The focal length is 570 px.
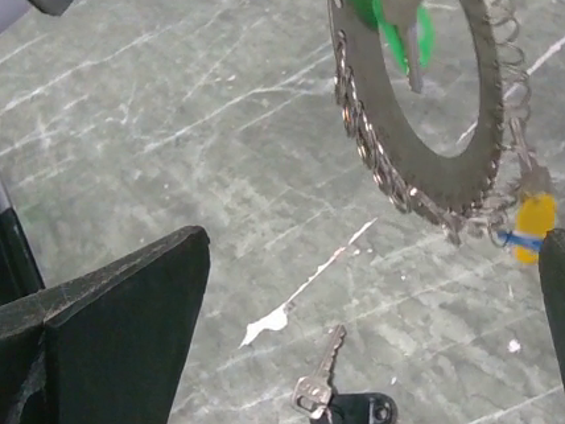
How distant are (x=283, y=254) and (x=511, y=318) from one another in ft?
0.50

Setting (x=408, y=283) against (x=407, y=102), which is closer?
(x=408, y=283)

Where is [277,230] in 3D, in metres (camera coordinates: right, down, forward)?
(-0.002, 0.012, 0.396)

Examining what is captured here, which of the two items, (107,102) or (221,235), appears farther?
(107,102)

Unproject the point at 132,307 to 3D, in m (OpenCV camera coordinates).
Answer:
(-0.027, 0.017, 0.115)

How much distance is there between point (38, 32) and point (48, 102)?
0.373 ft

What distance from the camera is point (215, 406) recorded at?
1.203 ft

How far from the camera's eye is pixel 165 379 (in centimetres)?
13.1

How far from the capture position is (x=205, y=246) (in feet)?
0.52

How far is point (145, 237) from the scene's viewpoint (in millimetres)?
453

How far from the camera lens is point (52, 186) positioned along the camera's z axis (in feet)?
1.73

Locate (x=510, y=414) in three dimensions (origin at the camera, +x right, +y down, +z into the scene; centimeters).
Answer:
(11.5, 10.3, 28.1)

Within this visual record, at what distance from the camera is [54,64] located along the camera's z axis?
611 mm

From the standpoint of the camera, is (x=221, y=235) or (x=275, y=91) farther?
(x=275, y=91)

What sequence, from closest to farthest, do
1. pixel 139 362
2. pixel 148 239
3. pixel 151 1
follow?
pixel 139 362 < pixel 148 239 < pixel 151 1

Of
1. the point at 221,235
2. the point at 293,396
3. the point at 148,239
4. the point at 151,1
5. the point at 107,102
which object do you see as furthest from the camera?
the point at 151,1

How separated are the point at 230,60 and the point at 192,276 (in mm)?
377

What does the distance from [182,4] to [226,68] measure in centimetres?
11.2

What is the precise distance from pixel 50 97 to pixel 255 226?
0.970ft

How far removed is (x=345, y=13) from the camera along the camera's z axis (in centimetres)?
17.9

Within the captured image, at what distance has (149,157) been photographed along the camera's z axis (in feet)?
1.60

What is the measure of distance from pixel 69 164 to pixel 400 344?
34.1 centimetres

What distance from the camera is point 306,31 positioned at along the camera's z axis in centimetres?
46.4
